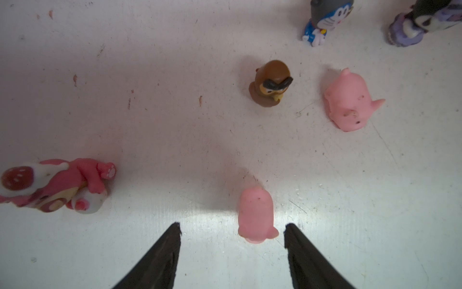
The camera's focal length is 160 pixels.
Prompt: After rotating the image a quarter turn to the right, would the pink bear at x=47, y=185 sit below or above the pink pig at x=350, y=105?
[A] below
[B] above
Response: [B]

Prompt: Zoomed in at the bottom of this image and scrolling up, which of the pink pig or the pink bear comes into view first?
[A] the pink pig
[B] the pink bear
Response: [B]

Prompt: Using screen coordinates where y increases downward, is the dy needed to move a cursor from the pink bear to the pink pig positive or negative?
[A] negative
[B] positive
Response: [A]

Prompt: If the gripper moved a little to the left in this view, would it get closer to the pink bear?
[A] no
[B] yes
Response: [B]

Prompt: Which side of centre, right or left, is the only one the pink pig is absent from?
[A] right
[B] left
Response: [B]

